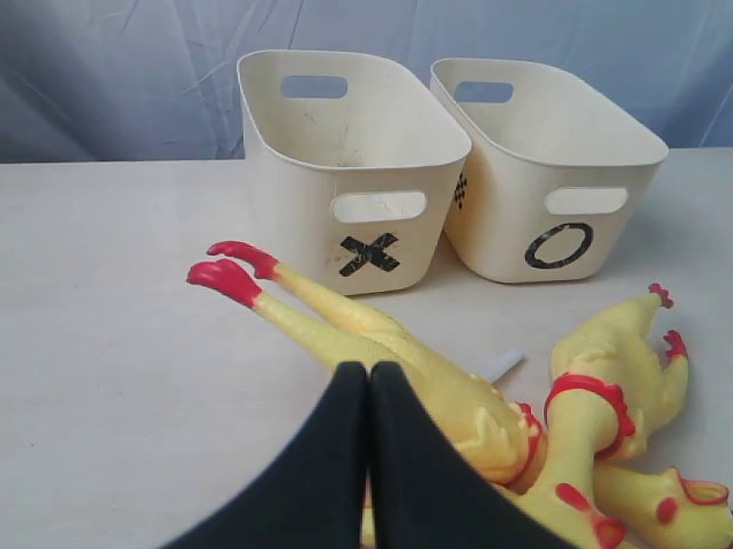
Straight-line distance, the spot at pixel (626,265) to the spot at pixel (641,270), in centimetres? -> approximately 1.6 cm
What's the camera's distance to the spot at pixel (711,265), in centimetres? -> approximately 64.8 cm
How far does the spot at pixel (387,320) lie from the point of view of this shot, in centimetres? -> approximately 35.6 cm
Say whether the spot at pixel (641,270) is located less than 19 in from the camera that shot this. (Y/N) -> N
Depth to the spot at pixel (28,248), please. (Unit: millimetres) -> approximately 521 mm
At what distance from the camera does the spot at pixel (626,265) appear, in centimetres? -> approximately 62.6 cm
